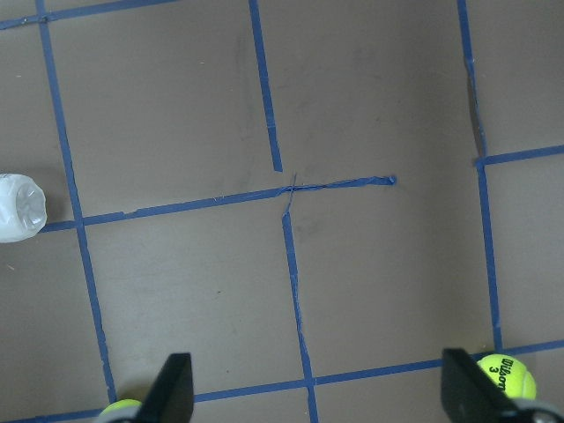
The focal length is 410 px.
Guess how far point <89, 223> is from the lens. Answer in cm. 48.9 cm from the camera.
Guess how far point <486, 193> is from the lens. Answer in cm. That's 48.8 cm.
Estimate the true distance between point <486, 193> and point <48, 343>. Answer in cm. The distance is about 56.1 cm.
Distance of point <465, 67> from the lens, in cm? Approximately 47.5 cm.
